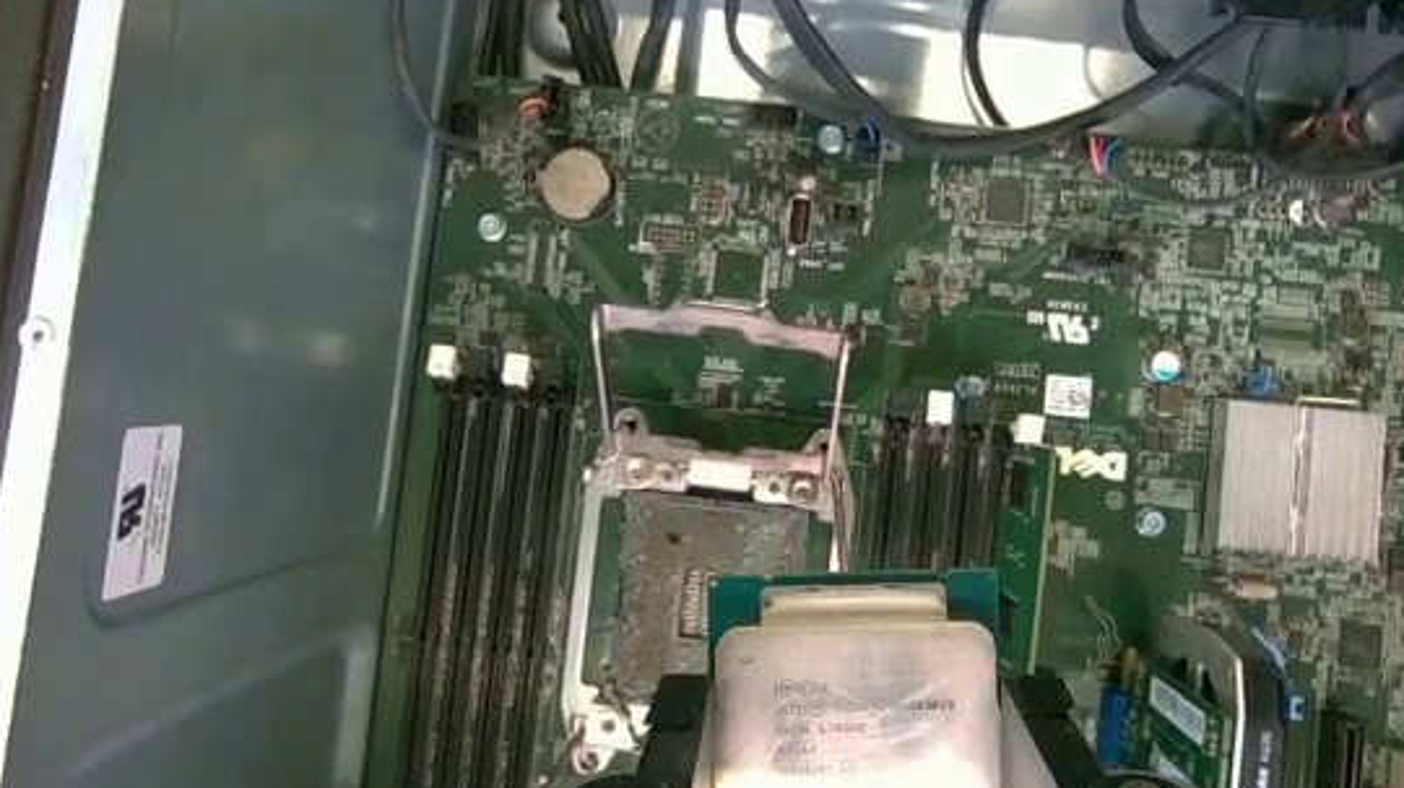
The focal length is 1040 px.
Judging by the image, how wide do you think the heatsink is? 1.9 in.
